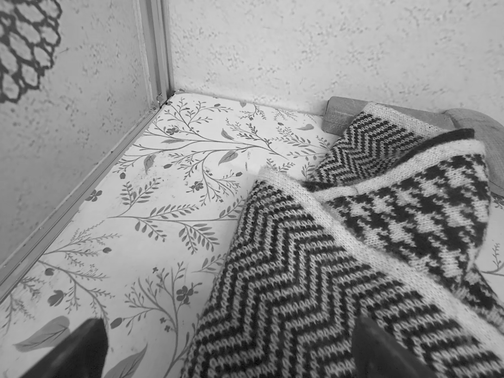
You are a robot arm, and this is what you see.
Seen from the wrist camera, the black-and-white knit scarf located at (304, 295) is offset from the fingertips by forty-five millimetres right.
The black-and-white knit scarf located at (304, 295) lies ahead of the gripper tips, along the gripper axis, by sixty-two millimetres.
